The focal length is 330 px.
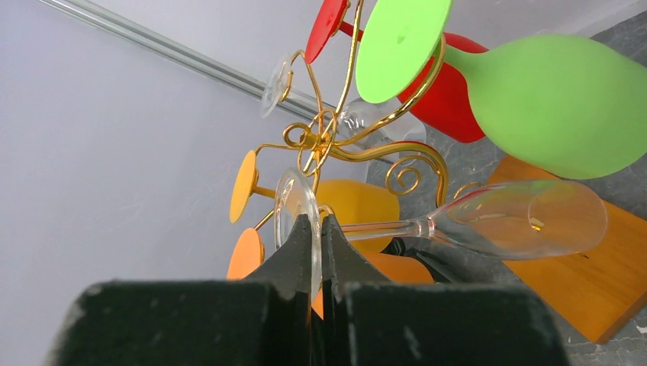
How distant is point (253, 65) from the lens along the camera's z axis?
0.711 meters

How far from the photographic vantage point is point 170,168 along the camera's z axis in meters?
0.669

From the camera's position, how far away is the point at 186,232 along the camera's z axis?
66.5 centimetres

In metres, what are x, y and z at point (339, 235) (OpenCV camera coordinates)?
(0.006, 0.018, 0.115)

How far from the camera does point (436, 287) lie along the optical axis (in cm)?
3.4

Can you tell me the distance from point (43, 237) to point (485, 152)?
0.745 meters

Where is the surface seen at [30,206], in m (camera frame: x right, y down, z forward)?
(-0.496, 0.038, 0.556)

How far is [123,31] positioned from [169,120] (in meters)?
0.190

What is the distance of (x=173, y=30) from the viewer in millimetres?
659

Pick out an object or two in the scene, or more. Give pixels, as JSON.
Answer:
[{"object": "clear wine glass", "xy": [496, 221]}]

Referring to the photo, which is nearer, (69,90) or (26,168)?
(26,168)

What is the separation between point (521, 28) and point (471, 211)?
432 mm

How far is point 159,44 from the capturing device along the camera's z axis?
0.673 meters

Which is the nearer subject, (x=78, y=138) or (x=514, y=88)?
(x=514, y=88)

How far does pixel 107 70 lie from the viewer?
63.9 cm

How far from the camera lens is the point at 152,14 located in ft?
2.063

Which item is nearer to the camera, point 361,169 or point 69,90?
point 69,90

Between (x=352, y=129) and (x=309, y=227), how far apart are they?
9.44 inches
